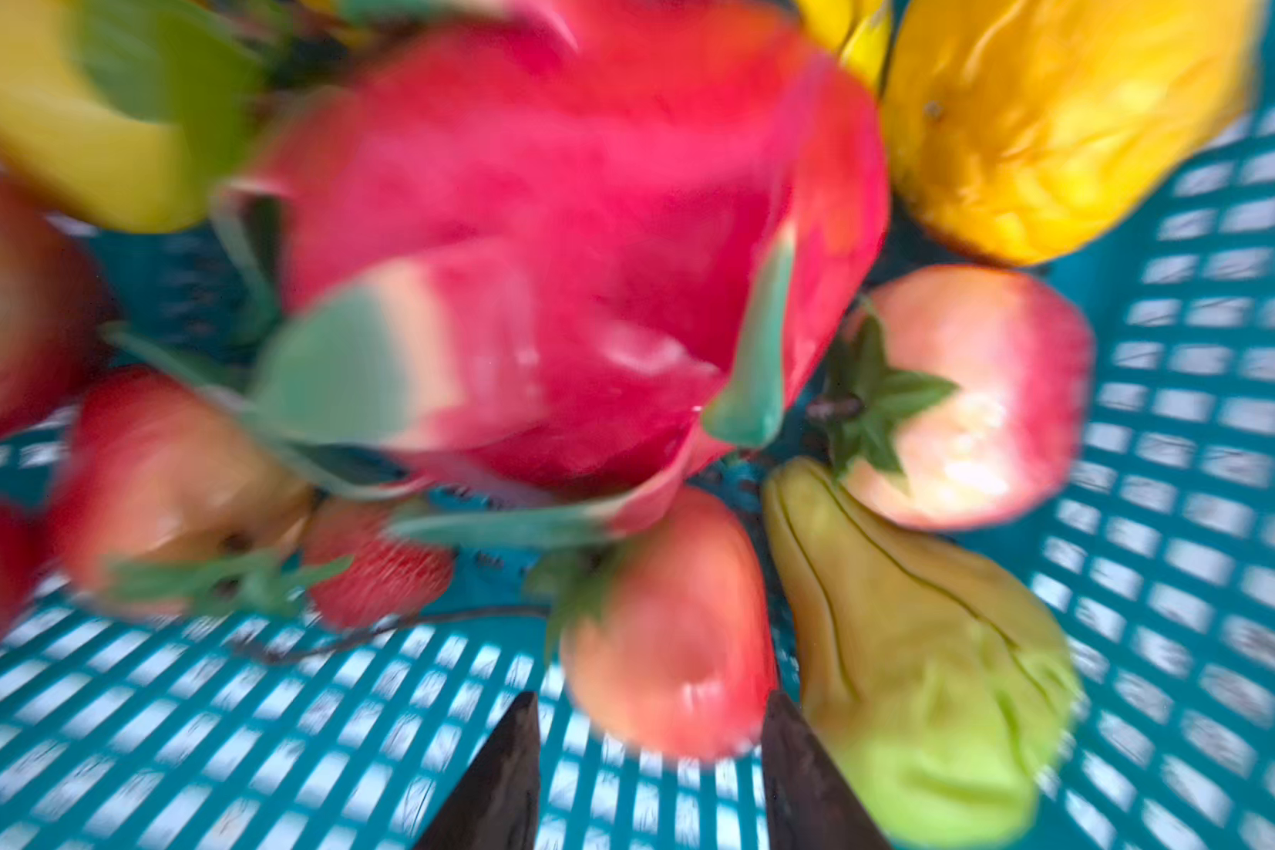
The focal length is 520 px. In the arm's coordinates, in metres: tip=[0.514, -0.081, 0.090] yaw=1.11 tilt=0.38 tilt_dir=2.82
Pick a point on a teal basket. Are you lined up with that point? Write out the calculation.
Teal basket: pixel (1217, 558)
Going straight down, the gripper lands at: (652, 679)
Gap right in the image ≈ 0.121 m
Gap up in the image ≈ 0.022 m
Image right, in the arm's axes = (cos(yaw), sin(yaw)) = (cos(1.11), sin(1.11)) = (0.445, 0.896)
Image up, in the arm's axes = (-sin(yaw), cos(yaw)) = (-0.896, 0.445)
Move = gap right × image right + gap up × image up = 0.121 × (0.445, 0.896) + 0.022 × (-0.896, 0.445) = (0.034, 0.118) m
New position = tip + move = (0.514, -0.081) + (0.034, 0.118) = (0.548, 0.037) m
Distance to move = √(0.034² + 0.118²) = 0.123 m
Lined up (within 0.02 m)? 0.123 ≥ 0.02, so no
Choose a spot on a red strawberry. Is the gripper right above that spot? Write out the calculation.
Red strawberry: pixel (400, 575)
Going straight down, the gripper lands at: (652, 679)
Gap right in the image ≈ -0.071 m
Gap up in the image ≈ 0.007 m
Image right, in the arm's axes = (cos(yaw), sin(yaw)) = (cos(1.11), sin(1.11)) = (0.445, 0.896)
Image up, in the arm's axes = (-sin(yaw), cos(yaw)) = (-0.896, 0.445)
Move = gap right × image right + gap up × image up = -0.071 × (0.445, 0.896) + 0.007 × (-0.896, 0.445) = (-0.038, -0.061) m
New position = tip + move = (0.514, -0.081) + (-0.038, -0.061) = (0.476, -0.142) m
Distance to move = √((-0.038)² + (-0.061)²) = 0.072 m
Lined up (within 0.02 m)? 0.072 ≥ 0.02, so no
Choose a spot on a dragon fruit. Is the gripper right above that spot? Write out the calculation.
Dragon fruit: pixel (585, 201)
Going straight down, the gripper lands at: (652, 679)
Gap right in the image ≈ -0.007 m
Gap up in the image ≈ 0.080 m
Image right, in the arm's axes = (cos(yaw), sin(yaw)) = (cos(1.11), sin(1.11)) = (0.445, 0.896)
Image up, in the arm's axes = (-sin(yaw), cos(yaw)) = (-0.896, 0.445)
Move = gap right × image right + gap up × image up = -0.007 × (0.445, 0.896) + 0.080 × (-0.896, 0.445) = (-0.075, 0.029) m
New position = tip + move = (0.514, -0.081) + (-0.075, 0.029) = (0.439, -0.052) m
Distance to move = √((-0.075)² + 0.029²) = 0.080 m
Lined up (within 0.02 m)? 0.080 ≥ 0.02, so no
